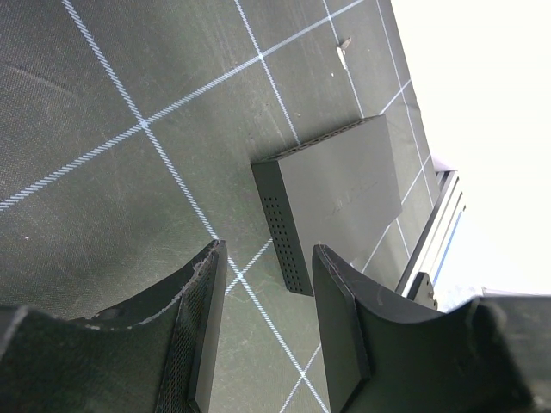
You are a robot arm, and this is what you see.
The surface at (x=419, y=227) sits 43.7 centimetres from the camera.
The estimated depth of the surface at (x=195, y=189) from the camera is 19.5 centimetres.
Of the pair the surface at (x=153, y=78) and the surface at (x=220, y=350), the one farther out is the surface at (x=220, y=350).
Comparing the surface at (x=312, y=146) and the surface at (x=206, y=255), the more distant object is the surface at (x=312, y=146).
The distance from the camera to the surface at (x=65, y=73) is 14.8 centimetres.
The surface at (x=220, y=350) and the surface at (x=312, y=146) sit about 14.5 centimetres from each other.
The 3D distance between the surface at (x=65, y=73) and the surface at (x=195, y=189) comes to 8.2 centimetres.
